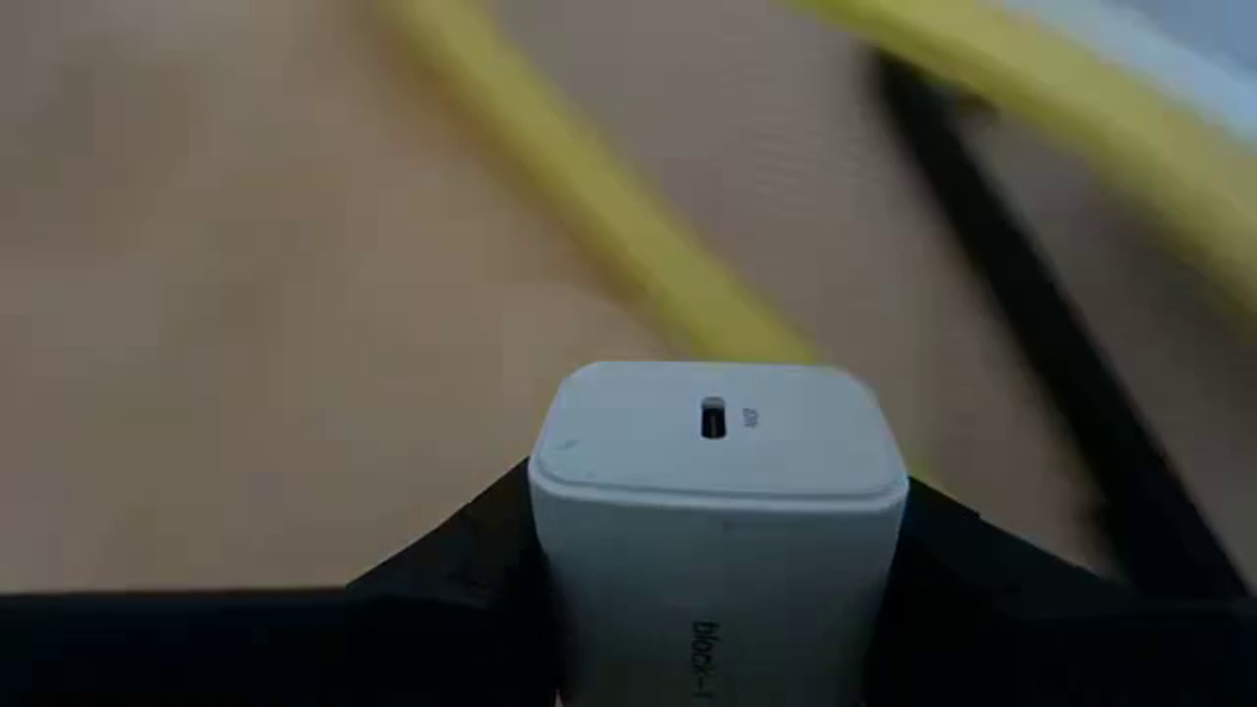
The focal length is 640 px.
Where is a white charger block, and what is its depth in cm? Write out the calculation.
Position in the image: (717, 478)
Endpoints: (539, 535), (896, 535)
Size in the image = 896 - 539 = 357 px
Actual size ≈ 3.8 cm
Depth = focal length × actual size / size in the image = 640 × 3.8 / 357 = 6.8 cm
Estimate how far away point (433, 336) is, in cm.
13.2
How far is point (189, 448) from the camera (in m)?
0.128
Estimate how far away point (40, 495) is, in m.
0.127
